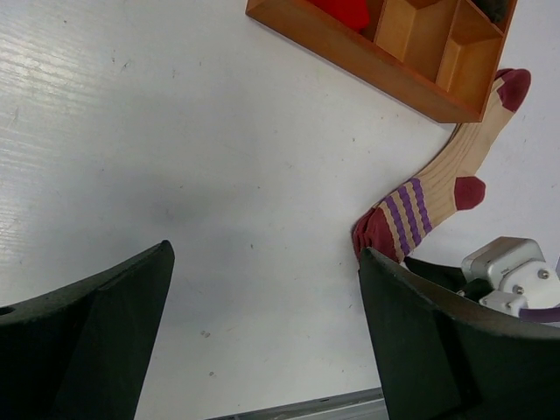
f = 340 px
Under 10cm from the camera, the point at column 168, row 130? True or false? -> false
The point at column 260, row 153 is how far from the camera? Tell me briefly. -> The distance from the camera to the point at column 260, row 153 is 28.5cm.
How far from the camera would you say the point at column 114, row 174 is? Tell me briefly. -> In camera coordinates, the point at column 114, row 174 has a depth of 23.2cm.
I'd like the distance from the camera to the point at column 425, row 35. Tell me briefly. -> The point at column 425, row 35 appears at a camera distance of 33.1cm.
